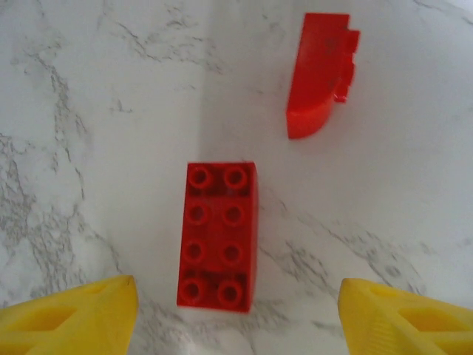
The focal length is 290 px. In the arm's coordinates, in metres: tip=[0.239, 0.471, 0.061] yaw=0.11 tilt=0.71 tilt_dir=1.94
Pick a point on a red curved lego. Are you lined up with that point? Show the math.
Red curved lego: at (321, 74)
Where the gripper would land, going straight down: (252, 284)
Error right in the picture ≈ 0.032 m
Error up in the picture ≈ 0.082 m
Picture right, in the arm's axes = (cos(yaw), sin(yaw)) = (cos(0.11), sin(0.11)) = (0.994, 0.110)
Picture up, in the arm's axes = (-sin(yaw), cos(yaw)) = (-0.110, 0.994)
Move = error right × picture right + error up × picture up = 0.032 × (0.994, 0.110) + 0.082 × (-0.110, 0.994) = (0.023, 0.085) m
Goal = tip + move = (0.239, 0.471) + (0.023, 0.085) = (0.262, 0.556) m
Length of the move = √(0.023² + 0.085²) = 0.088 m
Lined up (within 0.02 m)? 0.088 ≥ 0.02, so no
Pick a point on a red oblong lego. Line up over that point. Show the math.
Red oblong lego: at (220, 235)
Where the gripper would land, going straight down: (252, 284)
Error right in the picture ≈ -0.013 m
Error up in the picture ≈ 0.020 m
Picture right, in the arm's axes = (cos(yaw), sin(yaw)) = (cos(0.11), sin(0.11)) = (0.994, 0.110)
Picture up, in the arm's axes = (-sin(yaw), cos(yaw)) = (-0.110, 0.994)
Move = error right × picture right + error up × picture up = -0.013 × (0.994, 0.110) + 0.020 × (-0.110, 0.994) = (-0.015, 0.018) m
Goal = tip + move = (0.239, 0.471) + (-0.015, 0.018) = (0.224, 0.489) m
Length of the move = √((-0.015)² + 0.018²) = 0.023 m
Already lined up (within 0.02 m)? 0.023 ≥ 0.02, so no
